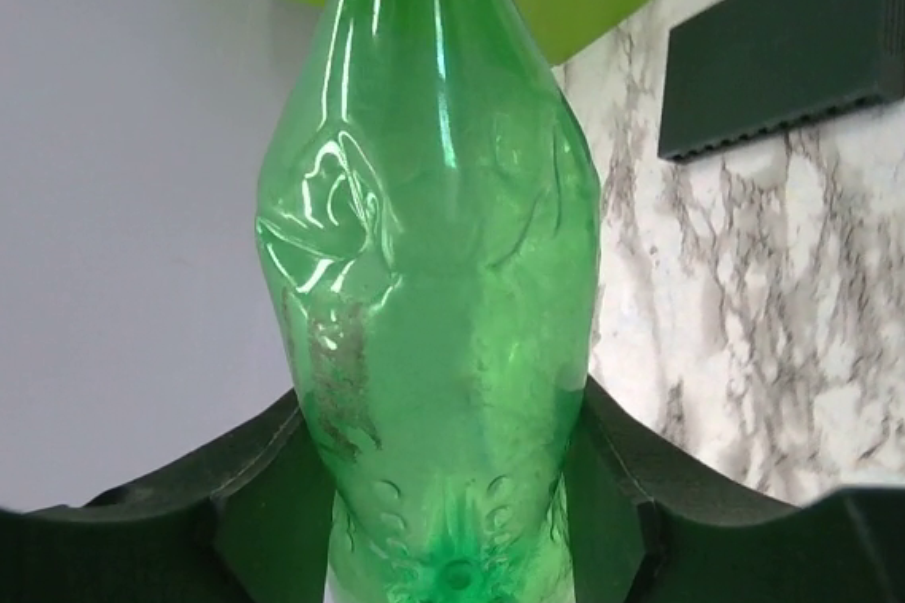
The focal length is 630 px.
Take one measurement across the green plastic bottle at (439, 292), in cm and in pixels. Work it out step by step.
Actual size ≈ 5.1 cm
Opposite edges: (271, 292), (594, 292)
Apparent size = 594 - 271 = 323 px
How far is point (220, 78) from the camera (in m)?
0.640
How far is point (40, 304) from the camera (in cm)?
56.8
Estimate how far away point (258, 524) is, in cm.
8.6
